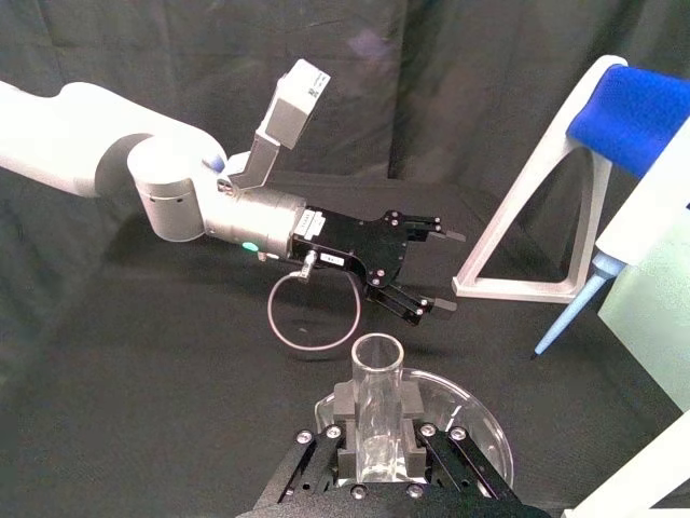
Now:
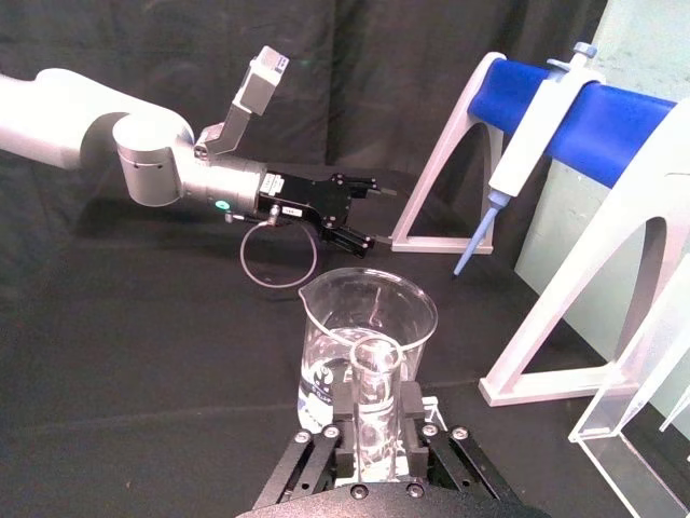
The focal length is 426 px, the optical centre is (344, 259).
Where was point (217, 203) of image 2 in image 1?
[244, 244]
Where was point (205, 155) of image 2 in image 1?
[230, 190]
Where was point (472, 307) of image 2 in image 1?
[555, 383]
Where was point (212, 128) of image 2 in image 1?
[239, 158]
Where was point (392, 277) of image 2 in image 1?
[449, 387]
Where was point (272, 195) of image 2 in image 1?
[308, 239]
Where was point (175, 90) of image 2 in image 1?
[228, 94]
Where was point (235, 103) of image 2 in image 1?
[260, 132]
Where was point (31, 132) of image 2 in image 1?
[44, 157]
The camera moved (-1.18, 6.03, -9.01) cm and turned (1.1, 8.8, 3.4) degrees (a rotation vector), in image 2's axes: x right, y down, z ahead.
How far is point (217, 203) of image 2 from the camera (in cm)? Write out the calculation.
In image 1: (244, 244)
Lens distortion: small
Corrected for the turn = (244, 244) rotated by (-1.1, -8.8, -3.4) degrees = (171, 260)
Shift in y = 260 - 203 = 57 px
Pixels from centre = 260 - 259 = 1 px
Depth = (focal length · move down - pixels from centre · move ahead) / shift = (426 · 6.03 - 1 · (-9.01)) / 57 = (2568.78 - (-9.01)) / 57 = 2577.79 / 57 = 45.2 cm
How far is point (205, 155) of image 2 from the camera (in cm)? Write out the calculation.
In image 1: (230, 190)
Lens distortion: small
Corrected for the turn = (230, 190) rotated by (-1.1, -8.8, -3.4) degrees = (153, 204)
Shift in x = 153 - 205 = -52 px
Pixels from centre = 153 - 344 = -191 px
Depth = (focal length · move right - pixels from centre · move ahead) / shift = (426 · (-1.18) - (-191) · (-9.01)) / (-52) = (-502.68 - 1720.91) / (-52) = -2223.59 / (-52) = 42.8 cm
